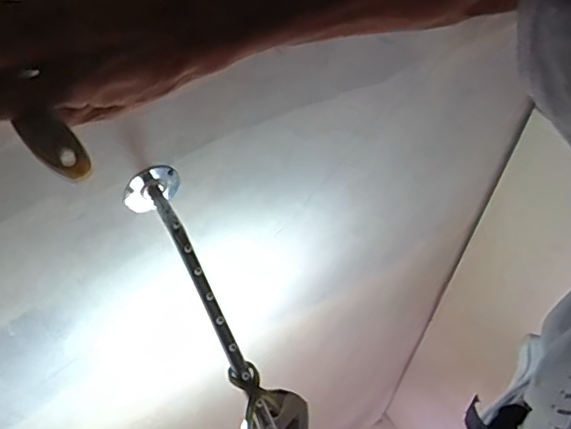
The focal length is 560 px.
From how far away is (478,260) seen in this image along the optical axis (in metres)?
1.336

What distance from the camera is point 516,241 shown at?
47.01 inches

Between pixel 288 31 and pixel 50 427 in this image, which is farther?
pixel 50 427

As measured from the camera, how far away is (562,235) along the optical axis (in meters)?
1.094

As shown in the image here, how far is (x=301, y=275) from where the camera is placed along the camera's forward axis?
1036mm

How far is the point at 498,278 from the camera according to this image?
4.361 feet

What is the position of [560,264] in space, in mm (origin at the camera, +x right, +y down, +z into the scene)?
(571, 103, 1160)

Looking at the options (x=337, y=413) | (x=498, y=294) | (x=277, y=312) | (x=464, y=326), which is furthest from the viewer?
(x=337, y=413)

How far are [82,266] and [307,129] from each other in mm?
327

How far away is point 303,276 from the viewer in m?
1.041

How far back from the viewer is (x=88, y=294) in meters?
0.719

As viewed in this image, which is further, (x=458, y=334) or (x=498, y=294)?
(x=458, y=334)

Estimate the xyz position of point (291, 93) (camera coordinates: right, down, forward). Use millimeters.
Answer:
(7, -142, 655)

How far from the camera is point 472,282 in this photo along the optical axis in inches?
55.87

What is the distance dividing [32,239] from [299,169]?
14.07 inches

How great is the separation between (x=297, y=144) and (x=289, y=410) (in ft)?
1.080

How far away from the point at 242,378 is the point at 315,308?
638 millimetres

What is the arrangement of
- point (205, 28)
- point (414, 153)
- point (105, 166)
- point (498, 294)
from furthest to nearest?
point (498, 294)
point (414, 153)
point (105, 166)
point (205, 28)

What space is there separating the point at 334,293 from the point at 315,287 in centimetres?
7.9

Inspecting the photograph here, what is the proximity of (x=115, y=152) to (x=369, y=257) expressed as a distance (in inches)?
26.37

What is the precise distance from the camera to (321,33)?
366mm

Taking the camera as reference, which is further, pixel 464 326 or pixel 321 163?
pixel 464 326

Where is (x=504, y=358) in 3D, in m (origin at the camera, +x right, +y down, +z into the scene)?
(0.602, 0.395, 1.531)
